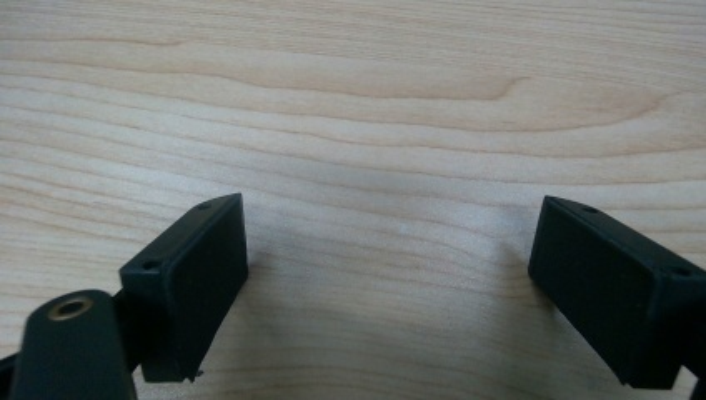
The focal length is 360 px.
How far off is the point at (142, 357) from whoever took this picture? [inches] 2.6 in
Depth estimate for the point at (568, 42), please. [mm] 147 mm
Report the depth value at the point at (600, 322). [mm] 73 mm
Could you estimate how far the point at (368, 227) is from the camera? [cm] 12.2 cm
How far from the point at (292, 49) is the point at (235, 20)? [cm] 3.1 cm
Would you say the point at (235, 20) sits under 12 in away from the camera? Yep
